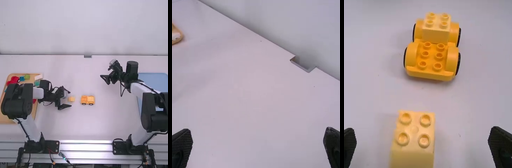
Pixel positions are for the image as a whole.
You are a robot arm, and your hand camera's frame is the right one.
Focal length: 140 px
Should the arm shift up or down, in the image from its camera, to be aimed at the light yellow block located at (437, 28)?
up
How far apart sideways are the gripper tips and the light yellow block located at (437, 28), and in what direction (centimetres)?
right: 1.6
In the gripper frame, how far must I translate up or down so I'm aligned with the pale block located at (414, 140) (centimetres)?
down: 0.8
